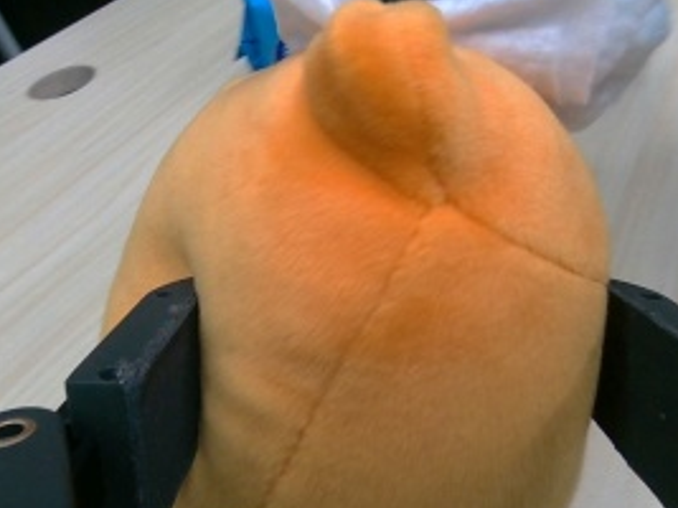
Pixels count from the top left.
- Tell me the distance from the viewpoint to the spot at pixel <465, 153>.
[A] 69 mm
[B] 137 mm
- A
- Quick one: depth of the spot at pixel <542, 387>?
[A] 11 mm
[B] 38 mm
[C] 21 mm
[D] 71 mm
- D
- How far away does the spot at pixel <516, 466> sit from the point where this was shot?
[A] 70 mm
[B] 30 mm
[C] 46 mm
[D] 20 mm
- A
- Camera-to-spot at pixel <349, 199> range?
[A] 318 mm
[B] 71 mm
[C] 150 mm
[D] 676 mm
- B
